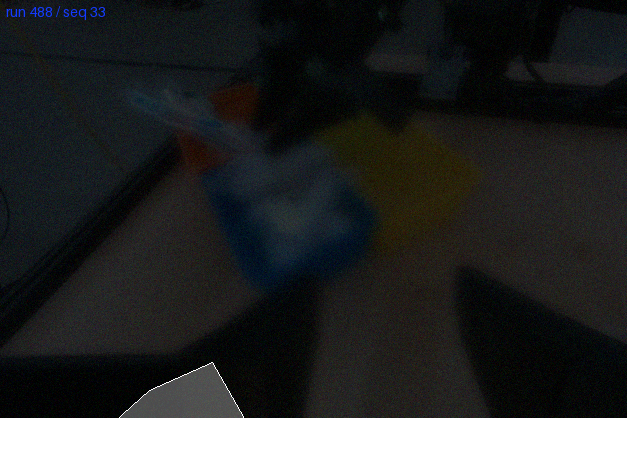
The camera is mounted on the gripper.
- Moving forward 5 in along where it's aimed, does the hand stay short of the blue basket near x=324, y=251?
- Yes
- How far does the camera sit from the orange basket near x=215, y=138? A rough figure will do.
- 17 in
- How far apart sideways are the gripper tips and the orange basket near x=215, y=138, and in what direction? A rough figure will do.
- Left by 7 in
